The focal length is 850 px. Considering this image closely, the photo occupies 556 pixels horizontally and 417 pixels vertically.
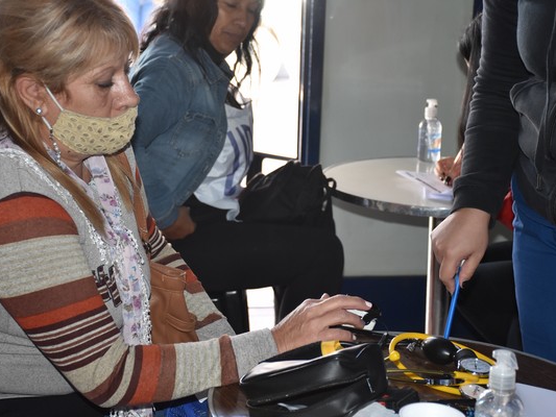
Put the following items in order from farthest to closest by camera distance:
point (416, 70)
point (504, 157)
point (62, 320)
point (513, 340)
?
point (416, 70)
point (513, 340)
point (504, 157)
point (62, 320)

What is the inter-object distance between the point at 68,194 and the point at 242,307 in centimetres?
136

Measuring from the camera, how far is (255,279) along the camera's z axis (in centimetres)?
270

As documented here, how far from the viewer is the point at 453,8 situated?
138 inches

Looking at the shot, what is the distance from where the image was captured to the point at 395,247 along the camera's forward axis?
3.77 meters

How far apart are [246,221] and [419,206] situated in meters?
0.62

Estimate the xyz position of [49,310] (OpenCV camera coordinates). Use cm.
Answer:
(-36, 16, 134)

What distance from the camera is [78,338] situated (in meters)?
1.35

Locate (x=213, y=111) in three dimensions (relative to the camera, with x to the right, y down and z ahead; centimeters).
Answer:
(-20, -30, 262)

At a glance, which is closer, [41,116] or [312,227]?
[41,116]

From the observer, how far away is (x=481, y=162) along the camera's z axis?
1594 millimetres

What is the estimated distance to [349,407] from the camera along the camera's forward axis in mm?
1165

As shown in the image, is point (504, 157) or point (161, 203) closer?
point (504, 157)

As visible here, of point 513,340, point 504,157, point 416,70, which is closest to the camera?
point 504,157

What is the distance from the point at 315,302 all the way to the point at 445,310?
1.36m

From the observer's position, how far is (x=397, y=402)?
1209 millimetres

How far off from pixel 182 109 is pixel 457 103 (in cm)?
150

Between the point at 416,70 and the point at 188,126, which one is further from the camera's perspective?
the point at 416,70

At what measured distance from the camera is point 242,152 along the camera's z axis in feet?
9.14

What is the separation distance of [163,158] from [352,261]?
1422 millimetres

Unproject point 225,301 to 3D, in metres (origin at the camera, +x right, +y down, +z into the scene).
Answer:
(-0.17, 0.30, 2.71)

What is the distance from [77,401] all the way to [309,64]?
2210 mm

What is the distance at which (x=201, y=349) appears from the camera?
143 cm
